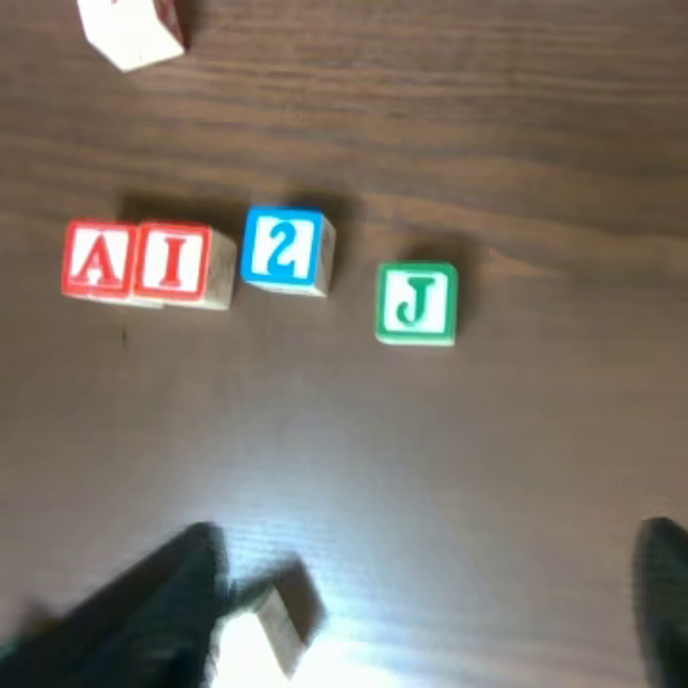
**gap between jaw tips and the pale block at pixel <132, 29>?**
About 25.7 centimeters.

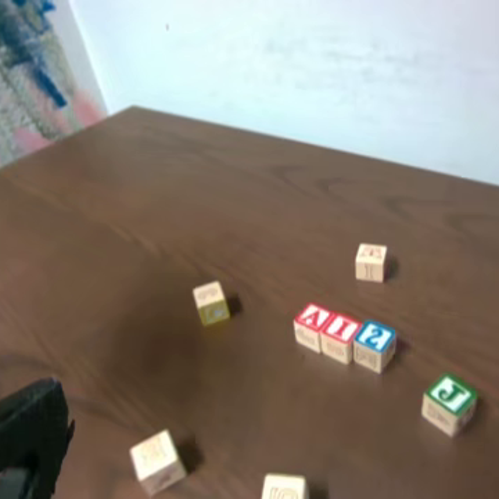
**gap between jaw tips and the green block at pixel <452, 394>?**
About 30.4 centimeters.

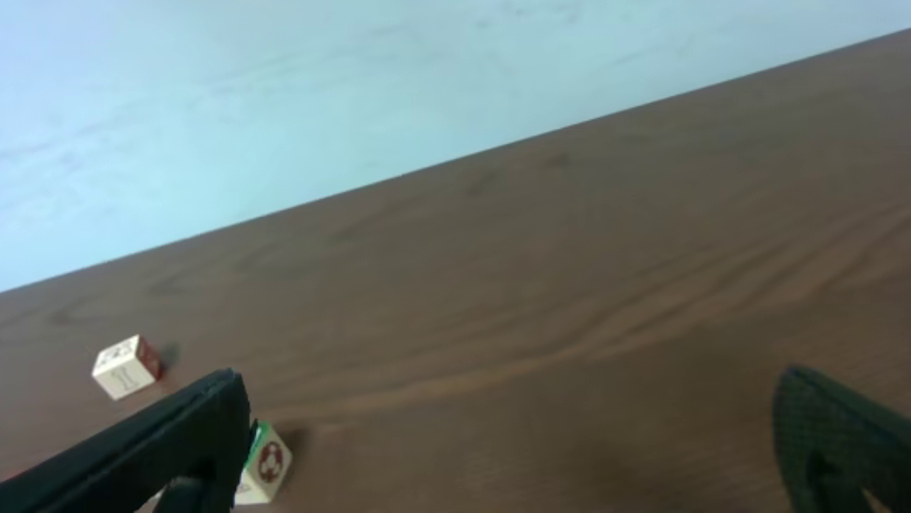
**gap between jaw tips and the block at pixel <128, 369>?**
About 41.8 centimeters.

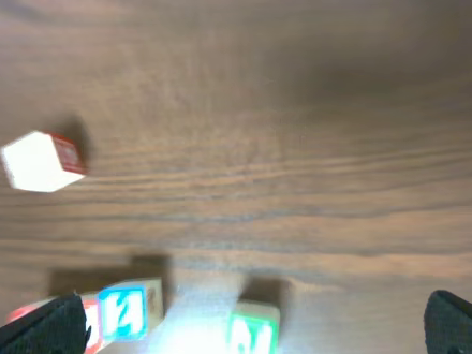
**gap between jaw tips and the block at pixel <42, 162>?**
About 20.0 centimeters.

